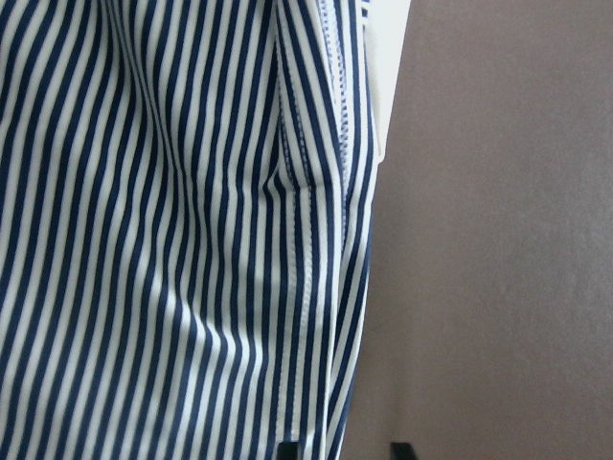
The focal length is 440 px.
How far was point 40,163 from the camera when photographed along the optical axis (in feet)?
0.582

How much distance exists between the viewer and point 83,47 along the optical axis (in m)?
0.180

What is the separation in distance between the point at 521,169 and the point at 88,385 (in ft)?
0.708

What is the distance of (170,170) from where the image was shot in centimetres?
18.4

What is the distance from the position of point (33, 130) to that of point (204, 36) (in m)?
0.078

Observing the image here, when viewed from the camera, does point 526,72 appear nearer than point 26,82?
No

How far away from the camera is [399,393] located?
197 millimetres

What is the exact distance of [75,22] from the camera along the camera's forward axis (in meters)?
0.179

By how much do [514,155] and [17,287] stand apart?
226mm

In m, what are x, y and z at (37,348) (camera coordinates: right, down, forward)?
(-0.107, 0.048, 0.176)

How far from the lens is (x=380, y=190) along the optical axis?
20.1 centimetres

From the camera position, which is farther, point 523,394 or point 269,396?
point 523,394

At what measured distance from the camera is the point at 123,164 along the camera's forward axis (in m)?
0.183

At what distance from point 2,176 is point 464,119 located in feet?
0.658

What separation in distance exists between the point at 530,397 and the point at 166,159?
198 millimetres

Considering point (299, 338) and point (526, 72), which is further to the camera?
point (526, 72)

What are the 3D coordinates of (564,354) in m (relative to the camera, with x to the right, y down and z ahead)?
(0.124, 0.061, 0.213)

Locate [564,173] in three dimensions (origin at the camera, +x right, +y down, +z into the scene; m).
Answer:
(0.127, -0.027, 0.218)

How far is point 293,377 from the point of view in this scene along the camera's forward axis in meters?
0.186

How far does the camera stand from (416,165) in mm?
204

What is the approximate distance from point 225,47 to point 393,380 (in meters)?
0.161
